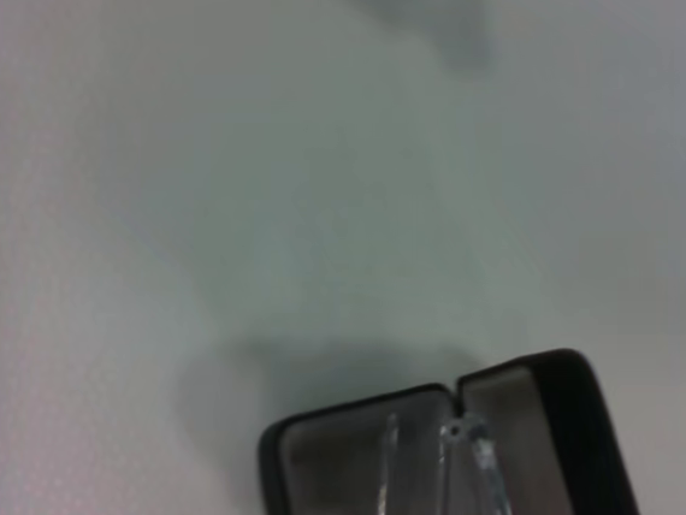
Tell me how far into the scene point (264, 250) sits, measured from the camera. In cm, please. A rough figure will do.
about 26cm
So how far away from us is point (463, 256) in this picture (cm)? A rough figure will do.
about 30cm
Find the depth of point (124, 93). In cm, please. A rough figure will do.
about 26cm
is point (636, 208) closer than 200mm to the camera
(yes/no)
no
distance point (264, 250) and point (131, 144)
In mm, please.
about 58mm
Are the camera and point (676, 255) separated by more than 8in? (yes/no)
yes
